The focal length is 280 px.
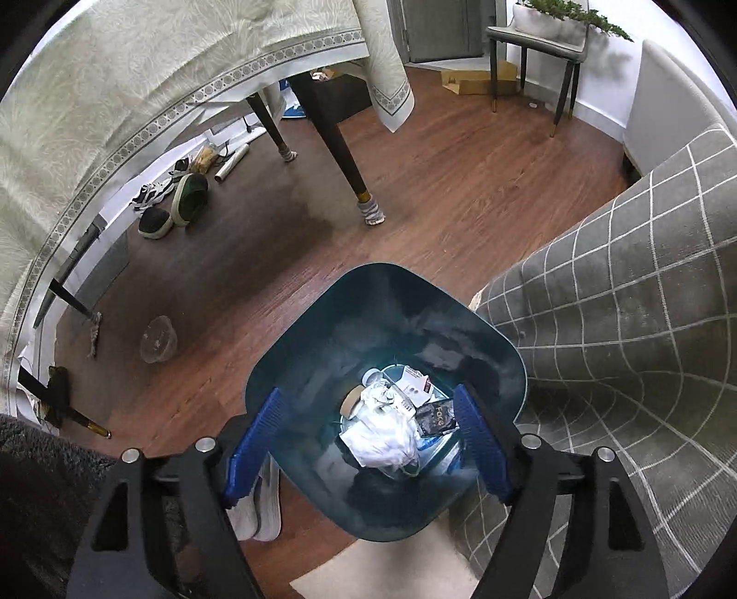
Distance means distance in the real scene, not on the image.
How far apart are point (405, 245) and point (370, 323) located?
33.1cm

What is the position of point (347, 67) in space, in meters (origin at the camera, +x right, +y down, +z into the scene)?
(-0.034, -0.415, 0.350)

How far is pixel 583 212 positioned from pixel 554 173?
0.616 ft

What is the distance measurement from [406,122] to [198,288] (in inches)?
38.96

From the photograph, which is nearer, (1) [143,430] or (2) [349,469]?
(2) [349,469]

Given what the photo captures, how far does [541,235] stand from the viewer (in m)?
0.613

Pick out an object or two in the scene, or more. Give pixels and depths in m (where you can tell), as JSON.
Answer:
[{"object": "dark teal bin", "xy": [295, 364], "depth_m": 0.320}, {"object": "clear bowl", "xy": [159, 339]}, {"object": "wood floor", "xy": [461, 184], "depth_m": 0.733}]

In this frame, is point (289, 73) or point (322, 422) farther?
point (322, 422)

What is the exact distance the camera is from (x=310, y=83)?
0.371 metres

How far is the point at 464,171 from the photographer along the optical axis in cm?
76.0

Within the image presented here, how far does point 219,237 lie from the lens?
2.652ft

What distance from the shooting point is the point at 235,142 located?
1.125m

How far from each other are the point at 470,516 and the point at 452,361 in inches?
8.37

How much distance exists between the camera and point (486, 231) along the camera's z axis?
25.33 inches

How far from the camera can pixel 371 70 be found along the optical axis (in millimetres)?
320

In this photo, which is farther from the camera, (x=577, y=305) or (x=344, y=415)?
(x=344, y=415)

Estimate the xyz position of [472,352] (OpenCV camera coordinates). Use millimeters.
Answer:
(118, 47, 301)

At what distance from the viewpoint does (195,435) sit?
53.1 centimetres
